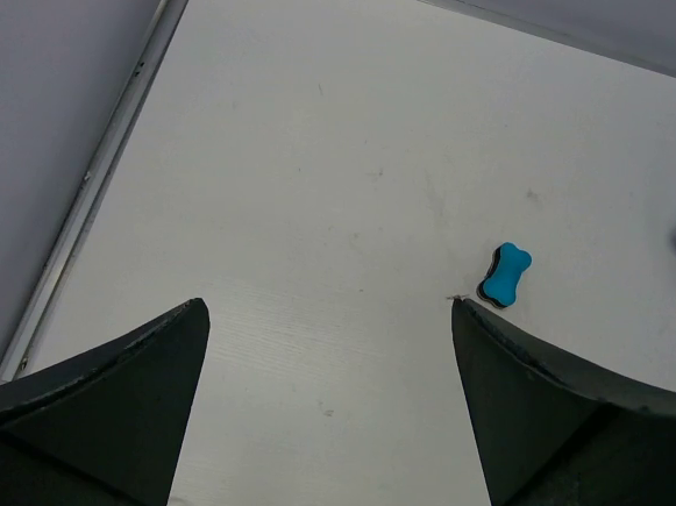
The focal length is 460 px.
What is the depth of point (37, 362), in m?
0.43
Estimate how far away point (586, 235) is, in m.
0.56
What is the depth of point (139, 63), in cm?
54.8
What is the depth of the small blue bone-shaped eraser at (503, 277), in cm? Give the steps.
Actual span ≈ 6.9 cm
Endpoints: (492, 303), (517, 249)
Span in the image = √((517 − 492)² + (303 − 249)²) = 60 px
Distance = focal length × actual span ÷ span in the image = 460 × 6.9 ÷ 60 = 52.9 cm
